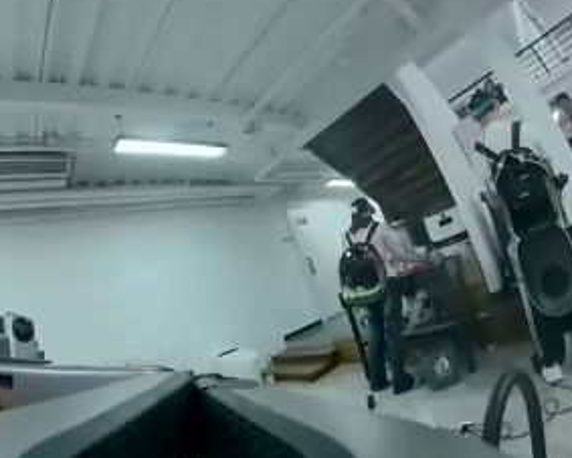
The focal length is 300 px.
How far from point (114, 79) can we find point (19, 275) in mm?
2237

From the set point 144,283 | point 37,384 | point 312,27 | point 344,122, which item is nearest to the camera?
point 37,384

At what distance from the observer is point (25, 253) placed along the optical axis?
2406 mm

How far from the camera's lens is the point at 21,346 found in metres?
0.15

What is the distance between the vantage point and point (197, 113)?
2496 millimetres

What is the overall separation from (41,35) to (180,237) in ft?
9.43

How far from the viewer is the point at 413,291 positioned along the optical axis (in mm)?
2467

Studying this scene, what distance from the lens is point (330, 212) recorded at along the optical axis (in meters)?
5.95

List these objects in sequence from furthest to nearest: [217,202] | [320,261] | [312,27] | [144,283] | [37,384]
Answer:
1. [320,261]
2. [217,202]
3. [144,283]
4. [312,27]
5. [37,384]

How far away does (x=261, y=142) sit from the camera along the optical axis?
12.718 feet

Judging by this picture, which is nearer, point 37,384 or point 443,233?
point 37,384

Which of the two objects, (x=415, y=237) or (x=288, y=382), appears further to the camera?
(x=415, y=237)

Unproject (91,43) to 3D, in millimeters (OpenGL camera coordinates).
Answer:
(-1186, 1244, -1510)

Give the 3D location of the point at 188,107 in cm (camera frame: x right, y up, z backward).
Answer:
(-80.5, 107.3, -245.1)

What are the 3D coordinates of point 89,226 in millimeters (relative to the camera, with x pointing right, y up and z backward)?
(-2224, 15, -2998)

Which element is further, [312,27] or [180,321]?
[180,321]

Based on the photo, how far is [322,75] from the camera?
2985 mm

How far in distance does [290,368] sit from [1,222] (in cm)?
366.7

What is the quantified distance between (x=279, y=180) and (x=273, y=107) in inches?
54.61

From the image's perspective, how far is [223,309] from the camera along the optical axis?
12.653ft

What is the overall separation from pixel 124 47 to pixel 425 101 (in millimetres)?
3183

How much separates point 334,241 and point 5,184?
5096 mm

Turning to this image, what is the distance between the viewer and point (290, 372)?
132.76 inches
